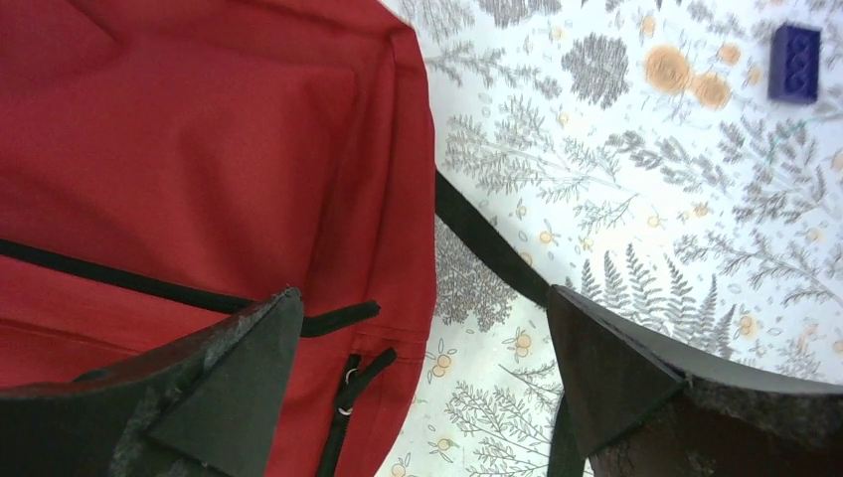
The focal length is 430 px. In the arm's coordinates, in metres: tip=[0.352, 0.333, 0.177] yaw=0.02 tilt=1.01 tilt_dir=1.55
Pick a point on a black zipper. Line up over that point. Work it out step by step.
Black zipper: pixel (332, 449)
Where the gripper would land: (413, 298)
Error right in the image ≈ -0.045 m
Error up in the image ≈ -0.082 m
Image right, in the arm's axes = (cos(yaw), sin(yaw)) = (cos(0.02), sin(0.02)) = (1.000, 0.020)
Image up, in the arm's axes = (-sin(yaw), cos(yaw)) = (-0.020, 1.000)
Move = error right * image right + error up * image up = -0.045 * (1.000, 0.020) + (-0.082) * (-0.020, 1.000) = (-0.043, -0.083) m
New position = tip + move = (0.352, 0.333) + (-0.043, -0.083) = (0.309, 0.250) m
Distance to move = sqrt((-0.043)^2 + (-0.083)^2) = 0.093 m
Lined up before moving (within 0.02 m)? 0.093 >= 0.02, so no
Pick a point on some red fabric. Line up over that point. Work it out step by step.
Red fabric: pixel (218, 124)
Where the gripper would land: (413, 298)
Error right in the image ≈ -0.096 m
Error up in the image ≈ 0.083 m
Image right, in the arm's axes = (cos(yaw), sin(yaw)) = (cos(0.02), sin(0.02)) = (1.000, 0.020)
Image up, in the arm's axes = (-sin(yaw), cos(yaw)) = (-0.020, 1.000)
Move = error right * image right + error up * image up = -0.096 * (1.000, 0.020) + 0.083 * (-0.020, 1.000) = (-0.098, 0.081) m
New position = tip + move = (0.352, 0.333) + (-0.098, 0.081) = (0.254, 0.414) m
Distance to move = sqrt((-0.098)^2 + 0.081^2) = 0.127 m
Lined up before moving (within 0.02 m)? 0.127 >= 0.02, so no
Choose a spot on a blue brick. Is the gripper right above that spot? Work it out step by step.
Blue brick: pixel (794, 52)
Where the gripper would land: (413, 298)
Error right in the image ≈ 0.317 m
Error up in the image ≈ 0.200 m
Image right, in the arm's axes = (cos(yaw), sin(yaw)) = (cos(0.02), sin(0.02)) = (1.000, 0.020)
Image up, in the arm's axes = (-sin(yaw), cos(yaw)) = (-0.020, 1.000)
Move = error right * image right + error up * image up = 0.317 * (1.000, 0.020) + 0.200 * (-0.020, 1.000) = (0.313, 0.206) m
New position = tip + move = (0.352, 0.333) + (0.313, 0.206) = (0.665, 0.539) m
Distance to move = sqrt(0.313^2 + 0.206^2) = 0.375 m
Lined up (within 0.02 m)? 0.375 >= 0.02, so no
